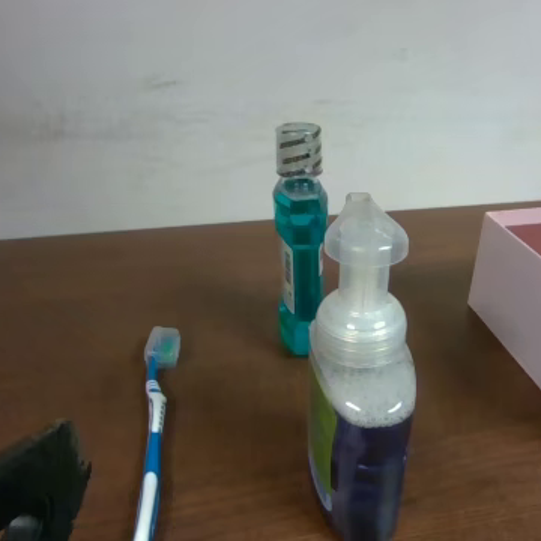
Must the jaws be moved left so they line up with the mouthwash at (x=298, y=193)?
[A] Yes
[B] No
[A]
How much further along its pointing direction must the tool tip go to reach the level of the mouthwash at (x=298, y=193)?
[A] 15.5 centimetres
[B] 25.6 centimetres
[B]
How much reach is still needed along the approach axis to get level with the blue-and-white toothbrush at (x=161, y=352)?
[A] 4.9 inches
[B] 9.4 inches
[B]
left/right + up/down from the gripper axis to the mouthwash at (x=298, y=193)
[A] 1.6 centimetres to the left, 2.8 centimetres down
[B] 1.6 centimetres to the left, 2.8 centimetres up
[A]
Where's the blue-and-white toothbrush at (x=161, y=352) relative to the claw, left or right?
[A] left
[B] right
[A]
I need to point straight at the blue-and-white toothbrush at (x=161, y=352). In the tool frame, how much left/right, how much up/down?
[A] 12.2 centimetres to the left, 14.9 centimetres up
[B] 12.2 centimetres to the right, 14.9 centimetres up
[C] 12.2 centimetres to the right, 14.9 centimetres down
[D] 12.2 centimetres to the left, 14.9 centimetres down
[D]
